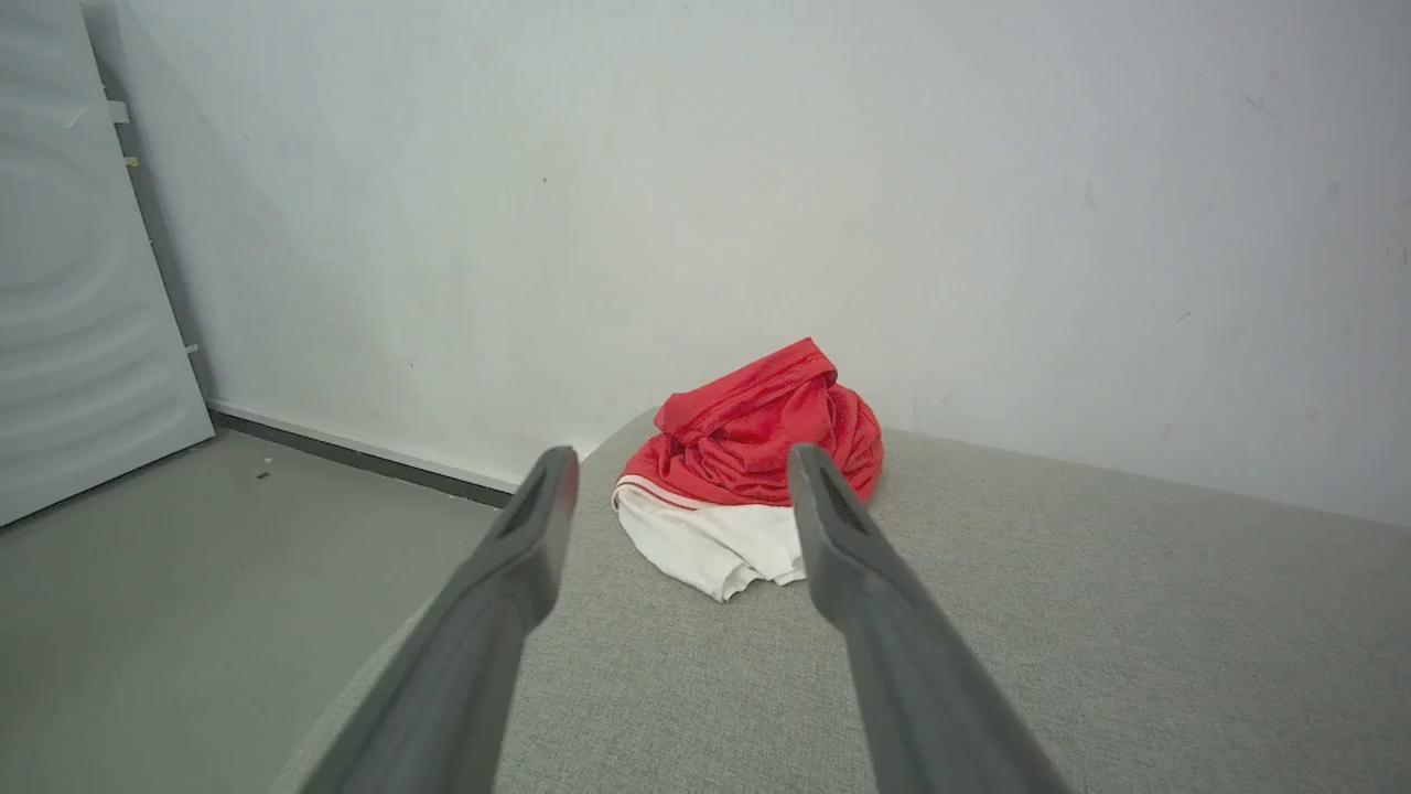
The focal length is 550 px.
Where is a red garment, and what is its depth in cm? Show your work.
Pixel: (776, 406)
Edges: (660, 429), (875, 417)
Span in pixels = √((875 − 660)² + (429 − 417)²) = 215 px
Actual span ≈ 16.0 cm
Distance = focal length × actual span / span in pixels = 550 × 16.0 / 215 = 40.9 cm
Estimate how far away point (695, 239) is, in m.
0.695
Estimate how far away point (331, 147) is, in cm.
84.3
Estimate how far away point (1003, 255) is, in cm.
57.8
